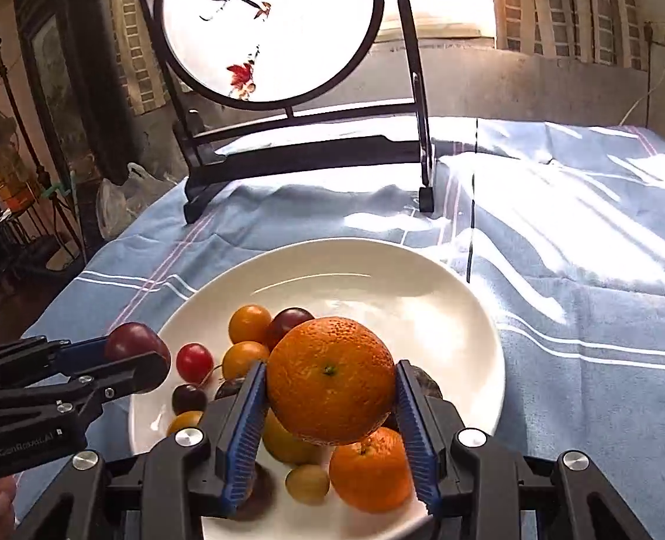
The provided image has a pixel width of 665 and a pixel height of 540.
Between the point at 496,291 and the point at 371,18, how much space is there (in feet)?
1.096

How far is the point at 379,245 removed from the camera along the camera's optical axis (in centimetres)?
29.8

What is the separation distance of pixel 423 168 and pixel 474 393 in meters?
0.277

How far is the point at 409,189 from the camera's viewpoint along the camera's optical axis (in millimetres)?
443

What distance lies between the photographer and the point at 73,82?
110.1cm

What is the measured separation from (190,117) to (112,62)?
125.0 centimetres

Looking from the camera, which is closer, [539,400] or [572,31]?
[539,400]

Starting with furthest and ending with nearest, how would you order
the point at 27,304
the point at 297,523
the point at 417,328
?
1. the point at 27,304
2. the point at 417,328
3. the point at 297,523

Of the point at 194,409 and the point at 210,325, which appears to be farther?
the point at 210,325

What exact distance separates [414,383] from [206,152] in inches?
21.03

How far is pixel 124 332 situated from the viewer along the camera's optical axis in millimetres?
179

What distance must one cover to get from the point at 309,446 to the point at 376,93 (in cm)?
109.3

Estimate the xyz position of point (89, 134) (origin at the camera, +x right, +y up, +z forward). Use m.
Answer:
(-1.072, 0.607, 1.249)

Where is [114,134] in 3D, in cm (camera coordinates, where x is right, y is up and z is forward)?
(-96.6, 60.7, 130.7)

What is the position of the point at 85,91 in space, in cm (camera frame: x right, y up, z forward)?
(-104.1, 76.4, 112.0)

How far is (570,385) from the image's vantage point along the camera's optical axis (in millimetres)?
193

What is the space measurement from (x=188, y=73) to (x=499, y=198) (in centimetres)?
43.2

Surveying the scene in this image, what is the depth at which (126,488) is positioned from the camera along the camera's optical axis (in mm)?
58

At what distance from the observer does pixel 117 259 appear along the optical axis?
0.449 metres

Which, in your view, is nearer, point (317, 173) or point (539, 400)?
point (539, 400)

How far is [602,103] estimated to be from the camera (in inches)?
29.85

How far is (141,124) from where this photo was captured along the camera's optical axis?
1.400 metres

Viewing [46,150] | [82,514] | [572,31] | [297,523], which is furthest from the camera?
[46,150]
